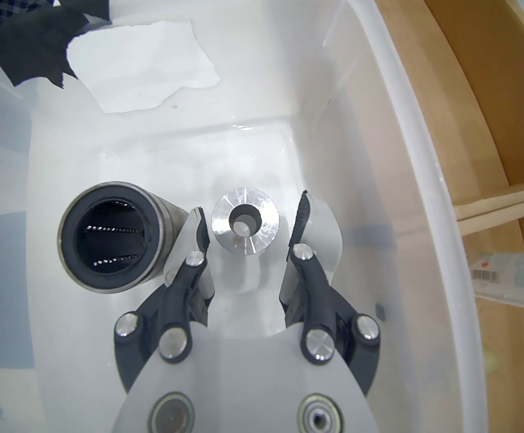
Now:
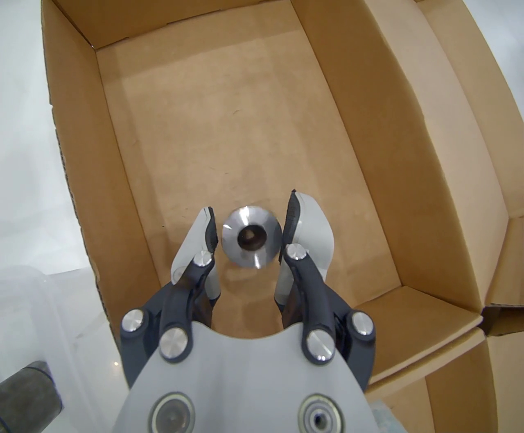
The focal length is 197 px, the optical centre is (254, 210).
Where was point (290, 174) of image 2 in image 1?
[421, 77]
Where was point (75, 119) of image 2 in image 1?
out of view
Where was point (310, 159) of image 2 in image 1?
[435, 71]
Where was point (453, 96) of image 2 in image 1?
out of view
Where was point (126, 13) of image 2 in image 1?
out of view
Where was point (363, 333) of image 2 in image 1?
on the gripper
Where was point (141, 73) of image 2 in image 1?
out of view
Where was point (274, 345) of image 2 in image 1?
on the gripper
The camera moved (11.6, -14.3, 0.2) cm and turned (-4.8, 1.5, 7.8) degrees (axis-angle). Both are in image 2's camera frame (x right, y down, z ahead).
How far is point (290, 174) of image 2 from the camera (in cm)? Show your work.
Match in image 1: (421, 77)
Lens distortion: too large to triangulate
Estimated depth ≈ 17.3 cm
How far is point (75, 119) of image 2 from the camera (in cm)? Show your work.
Match in image 1: out of view, so can't triangulate
Estimated depth ≈ 12.5 cm
